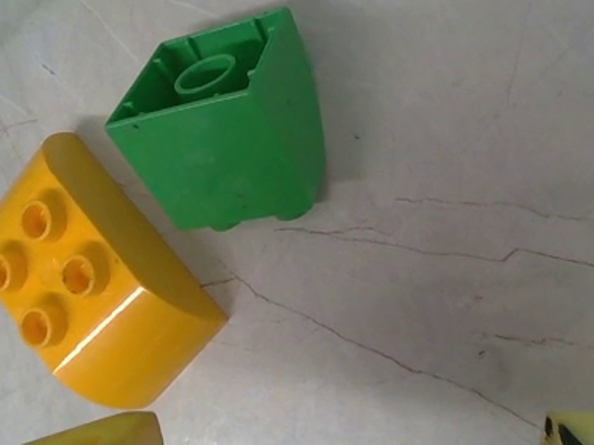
To avoid the green sloped lego at (224, 142), the gripper should sidestep right.
the on-screen vertical direction for getting the green sloped lego at (224, 142) to the yellow rounded lego at (92, 290) is down
In the photo, the yellow rounded lego at (92, 290) appears, relative to the green sloped lego at (224, 142), more to the left.
